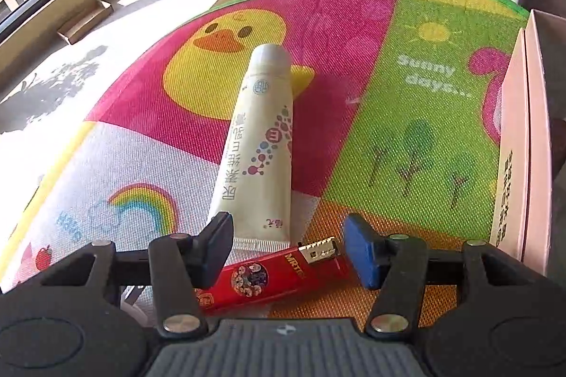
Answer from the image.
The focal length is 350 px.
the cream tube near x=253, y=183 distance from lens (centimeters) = 18.0
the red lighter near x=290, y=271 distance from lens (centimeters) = 15.5
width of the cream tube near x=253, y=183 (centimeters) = 3.7
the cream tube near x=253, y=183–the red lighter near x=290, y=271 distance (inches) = 1.9
